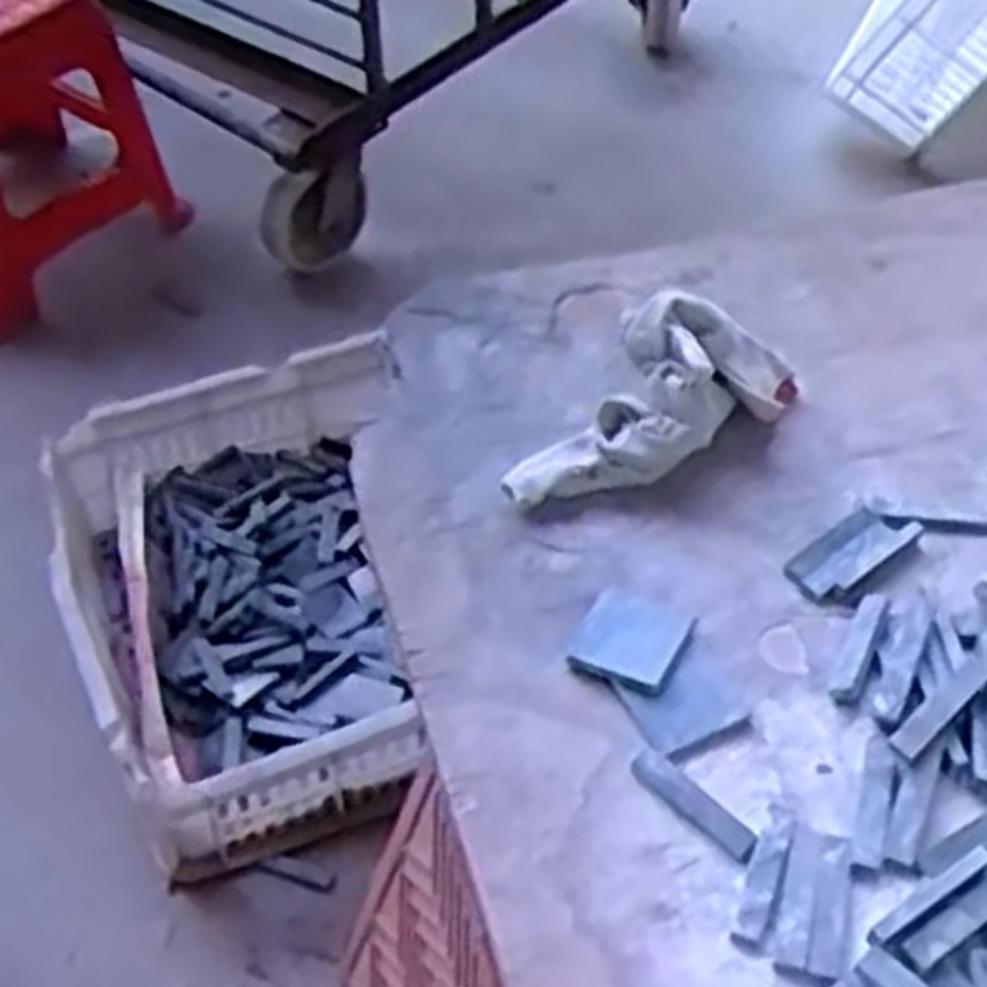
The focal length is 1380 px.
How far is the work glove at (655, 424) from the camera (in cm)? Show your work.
Edges: (504, 492), (776, 352)
True size: about 17.1 cm
Size in the image = sqrt((776 - 504)^2 + (492 - 352)^2) = 306 px
Depth = focal length * true size / size in the image = 1380 * 17.1 / 306 = 77.1 cm
